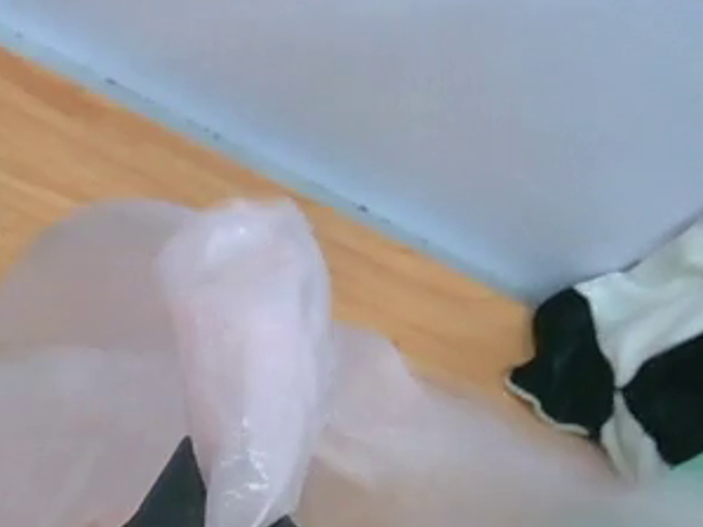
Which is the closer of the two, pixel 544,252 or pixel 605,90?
pixel 605,90
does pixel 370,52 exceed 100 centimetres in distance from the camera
no
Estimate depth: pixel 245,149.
I'd say 78.8 centimetres.
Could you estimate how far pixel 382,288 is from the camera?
Estimated at 79.6 centimetres.
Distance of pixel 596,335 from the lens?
It's 84.4 centimetres away.
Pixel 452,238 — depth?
It's about 86.0 centimetres away.
